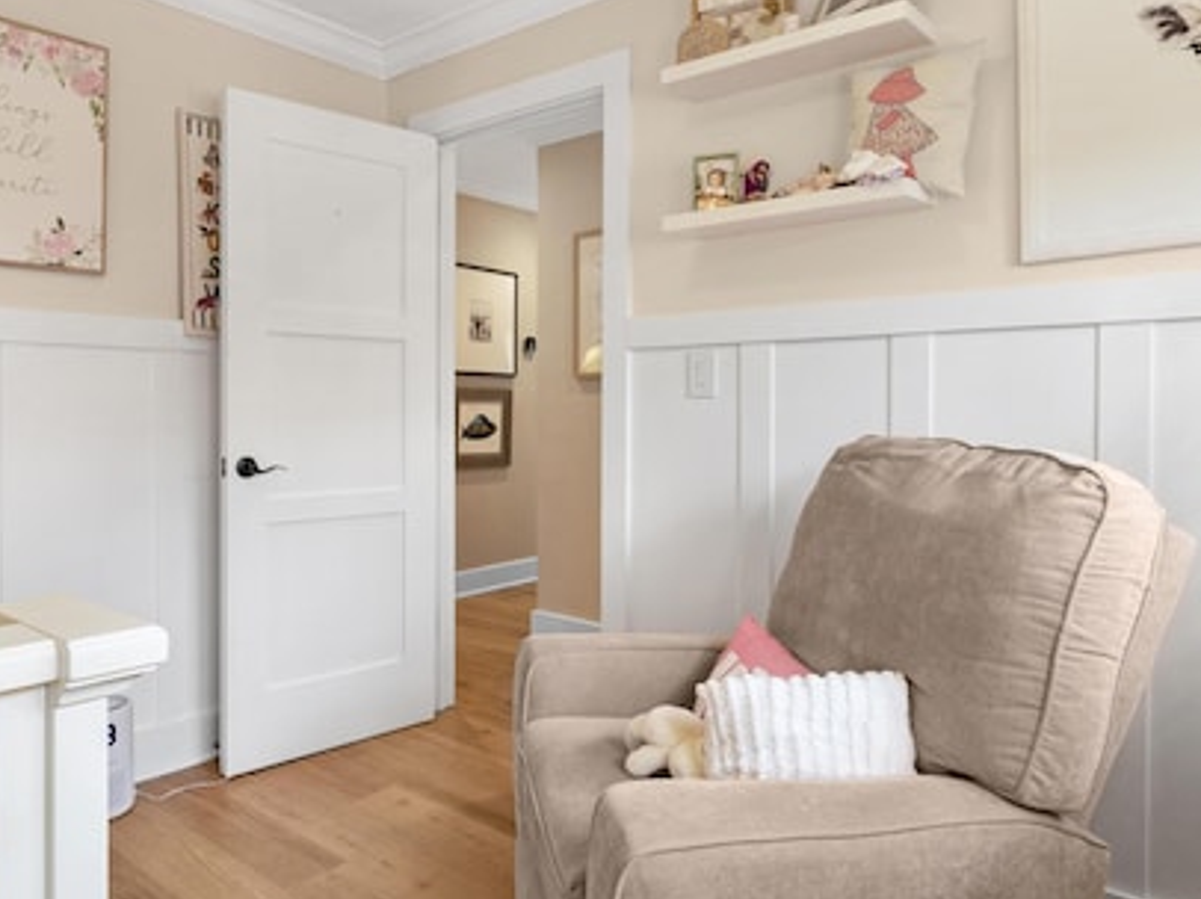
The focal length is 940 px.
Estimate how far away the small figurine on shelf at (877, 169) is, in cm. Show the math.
Endpoints: (840, 169), (909, 169)
Physical size ≈ 14.4 cm
Apparent size = 909 - 840 = 69 px
Distance = focal length * physical size / apparent size = 940 * 14.4 / 69 = 196.2 cm
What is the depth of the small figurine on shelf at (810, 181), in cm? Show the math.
Endpoints: (773, 193), (837, 179)
Physical size ≈ 15.0 cm
Apparent size = sqrt((837 - 773)^2 + (193 - 179)^2) = 66 px
Distance = focal length * physical size / apparent size = 940 * 15.0 / 66 = 213.6 cm
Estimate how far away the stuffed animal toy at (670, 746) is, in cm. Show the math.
Endpoints: (625, 741), (706, 741)
Physical size ≈ 12.7 cm
Apparent size = 706 - 625 = 81 px
Distance = focal length * physical size / apparent size = 940 * 12.7 / 81 = 147.4 cm
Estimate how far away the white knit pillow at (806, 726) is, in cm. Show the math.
Endpoints: (705, 729), (912, 726)
Physical size ≈ 29.6 cm
Apparent size = sqrt((912 - 705)^2 + (729 - 726)^2) = 207 px
Distance = focal length * physical size / apparent size = 940 * 29.6 / 207 = 134.4 cm
